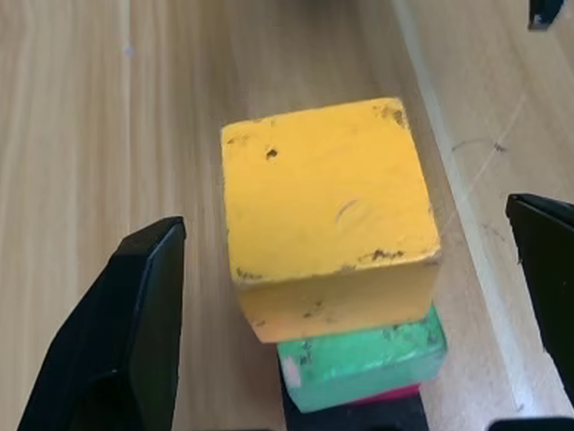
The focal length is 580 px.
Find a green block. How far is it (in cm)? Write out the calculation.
Pixel: (330, 369)
Opposite edges: (284, 380), (444, 341)
Apparent size = sqrt((444 - 284)^2 + (380 - 341)^2) = 165 px
True size ≈ 4.0 cm
Distance from the camera = focal length * true size / apparent size = 580 * 4.0 / 165 = 14.1 cm
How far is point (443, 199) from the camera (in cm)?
24.4
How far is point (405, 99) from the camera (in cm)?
27.1
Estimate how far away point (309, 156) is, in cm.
11.9
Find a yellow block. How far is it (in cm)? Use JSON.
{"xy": [333, 240], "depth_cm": 11.0}
